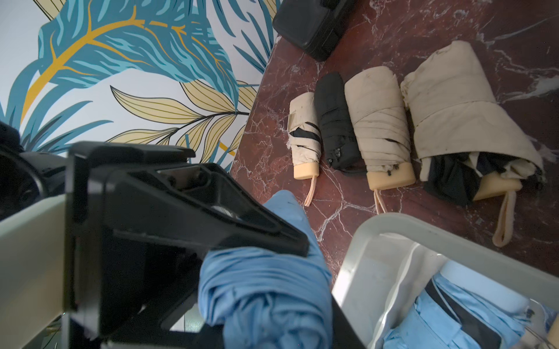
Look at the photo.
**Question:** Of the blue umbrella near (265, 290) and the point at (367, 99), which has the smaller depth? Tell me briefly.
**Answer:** That would be the blue umbrella near (265, 290).

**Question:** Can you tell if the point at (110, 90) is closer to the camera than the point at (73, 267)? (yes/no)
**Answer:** No.

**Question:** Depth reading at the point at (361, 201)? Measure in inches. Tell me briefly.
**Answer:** 12.0in.

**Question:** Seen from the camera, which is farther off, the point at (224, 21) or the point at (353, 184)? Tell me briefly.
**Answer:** The point at (224, 21) is the farther one.

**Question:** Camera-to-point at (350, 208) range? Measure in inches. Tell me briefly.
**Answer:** Depth: 12.5in.

